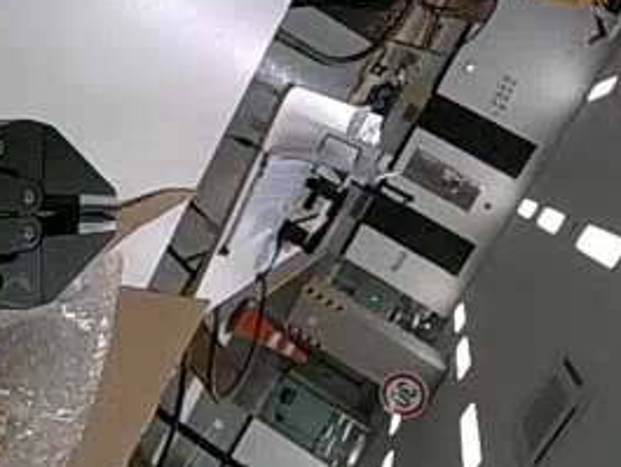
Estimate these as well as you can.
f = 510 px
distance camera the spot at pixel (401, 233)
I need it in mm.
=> 10176
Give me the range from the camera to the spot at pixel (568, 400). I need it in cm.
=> 381.0
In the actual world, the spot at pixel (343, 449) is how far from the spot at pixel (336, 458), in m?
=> 0.228
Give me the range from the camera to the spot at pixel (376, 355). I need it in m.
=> 8.233
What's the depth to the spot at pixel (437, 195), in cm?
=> 995.2
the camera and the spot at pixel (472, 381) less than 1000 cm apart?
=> Yes.
